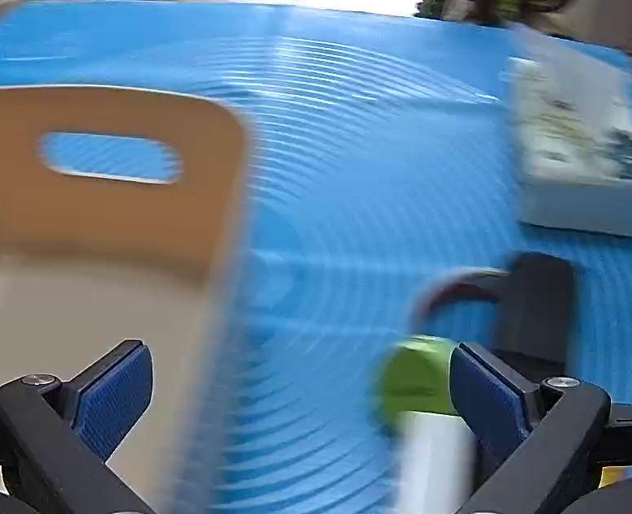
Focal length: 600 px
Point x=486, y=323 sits 34.4 cm from the camera.
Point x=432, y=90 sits 49.2 cm from the camera.
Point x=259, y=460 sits 29.2 cm from the camera.
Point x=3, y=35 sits 57.5 cm from the camera.
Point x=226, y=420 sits 28.3 cm from the camera.
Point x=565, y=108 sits 38.7 cm from the camera.
